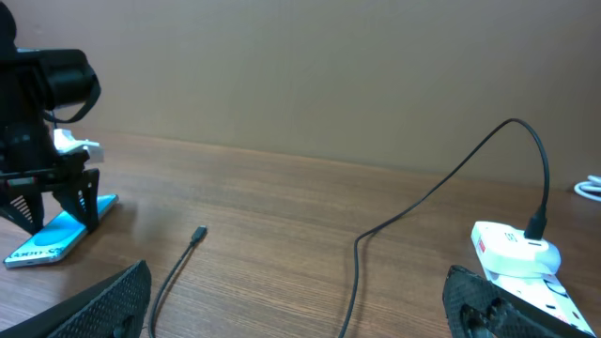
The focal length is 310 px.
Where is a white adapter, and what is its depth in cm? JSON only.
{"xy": [514, 256], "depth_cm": 30.4}
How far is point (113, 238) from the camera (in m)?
0.40
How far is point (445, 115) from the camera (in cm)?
54.8
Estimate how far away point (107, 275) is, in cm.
34.1
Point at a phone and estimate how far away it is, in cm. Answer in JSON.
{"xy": [49, 245], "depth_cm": 36.3}
